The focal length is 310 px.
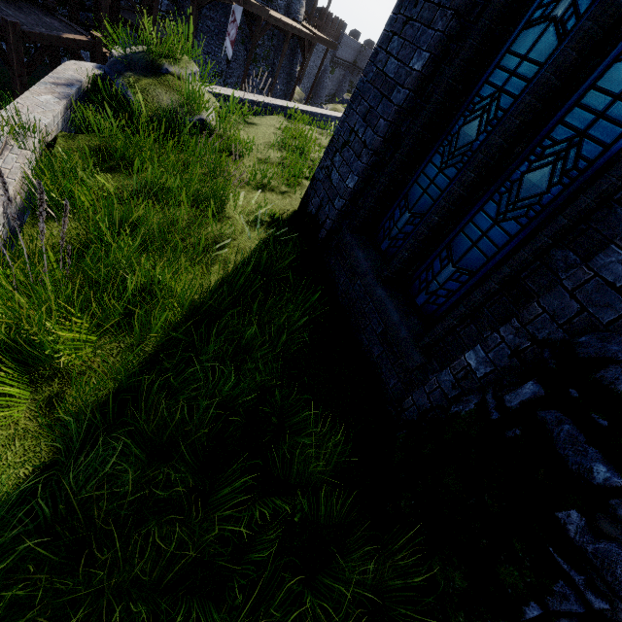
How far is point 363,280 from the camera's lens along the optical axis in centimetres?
415

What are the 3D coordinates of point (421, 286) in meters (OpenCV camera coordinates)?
(1.30, -0.29, 3.66)

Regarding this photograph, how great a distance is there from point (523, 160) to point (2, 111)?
676 centimetres

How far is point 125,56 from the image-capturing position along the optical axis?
20.4 ft

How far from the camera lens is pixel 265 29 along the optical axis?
1994 cm

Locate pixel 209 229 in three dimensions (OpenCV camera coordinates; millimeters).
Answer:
(-1522, -1216, 4660)

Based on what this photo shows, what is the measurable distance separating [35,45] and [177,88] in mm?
15210

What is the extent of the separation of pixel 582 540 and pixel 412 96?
14.3ft

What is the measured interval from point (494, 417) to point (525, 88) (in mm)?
2910

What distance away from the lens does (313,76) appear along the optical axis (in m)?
41.7

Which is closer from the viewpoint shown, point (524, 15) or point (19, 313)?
point (19, 313)

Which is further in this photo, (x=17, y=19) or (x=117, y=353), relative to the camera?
(x=17, y=19)

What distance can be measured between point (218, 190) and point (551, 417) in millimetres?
4876

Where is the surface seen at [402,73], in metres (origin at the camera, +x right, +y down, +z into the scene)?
(1.10, -2.84, 3.71)

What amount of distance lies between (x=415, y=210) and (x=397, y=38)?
2.14 m

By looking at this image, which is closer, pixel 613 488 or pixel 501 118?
pixel 613 488

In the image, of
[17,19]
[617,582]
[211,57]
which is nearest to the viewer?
[617,582]

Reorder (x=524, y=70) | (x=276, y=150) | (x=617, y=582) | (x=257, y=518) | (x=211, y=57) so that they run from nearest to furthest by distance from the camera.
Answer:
(x=617, y=582), (x=257, y=518), (x=524, y=70), (x=276, y=150), (x=211, y=57)

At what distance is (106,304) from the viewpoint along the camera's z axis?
320cm

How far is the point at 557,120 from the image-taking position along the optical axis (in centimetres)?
259

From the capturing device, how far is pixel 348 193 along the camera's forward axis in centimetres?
454

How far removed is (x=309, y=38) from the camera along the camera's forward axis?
24359 millimetres

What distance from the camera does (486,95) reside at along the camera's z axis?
314cm
